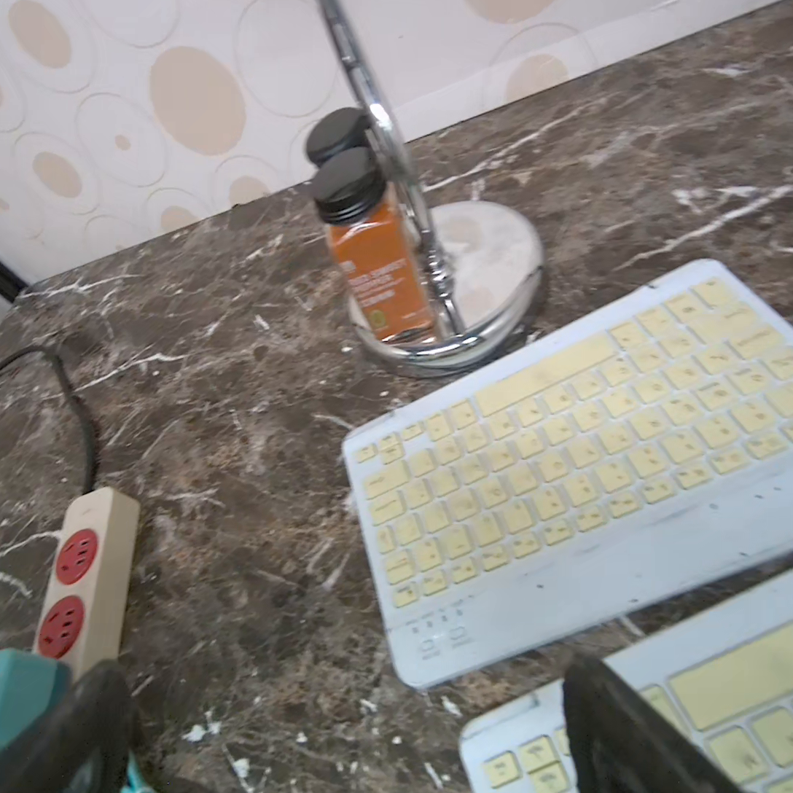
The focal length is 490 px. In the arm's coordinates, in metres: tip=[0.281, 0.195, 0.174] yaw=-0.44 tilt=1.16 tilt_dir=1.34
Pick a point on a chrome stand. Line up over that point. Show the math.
Chrome stand: at (481, 256)
Where the gripper would land: (505, 748)
Error right in the picture ≈ 0.036 m (as if seen from straight overhead; perspective puts the point's pixel left of the landing spot)
Error up in the picture ≈ 0.264 m
Picture right, in the arm's axes = (cos(yaw), sin(yaw)) = (cos(-0.44), sin(-0.44)) = (0.905, -0.426)
Picture up, in the arm's axes = (-sin(yaw), cos(yaw)) = (0.426, 0.905)
Move = error right · picture right + error up · picture up = 0.036 · (0.905, -0.426) + 0.264 · (0.426, 0.905) = (0.145, 0.224) m
Goal = tip + move = (0.281, 0.195) + (0.145, 0.224) = (0.426, 0.419) m
Distance to move = √(0.145² + 0.224²) = 0.267 m
Lined up to begin with (within 0.02 m)? 0.267 ≥ 0.02, so no
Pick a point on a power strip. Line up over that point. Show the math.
Power strip: at (87, 584)
Where the gripper would land: (505, 748)
Error right in the picture ≈ -0.253 m
Error up in the picture ≈ 0.087 m
Picture right, in the arm's axes = (cos(yaw), sin(yaw)) = (cos(-0.44), sin(-0.44)) = (0.905, -0.426)
Picture up, in the arm's axes = (-sin(yaw), cos(yaw)) = (0.426, 0.905)
Move = error right · picture right + error up · picture up = -0.253 · (0.905, -0.426) + 0.087 · (0.426, 0.905) = (-0.192, 0.187) m
Goal = tip + move = (0.281, 0.195) + (-0.192, 0.187) = (0.089, 0.382) m
Distance to move = √((-0.192)² + 0.187²) = 0.268 m
Lined up to begin with (within 0.02 m)? 0.268 ≥ 0.02, so no
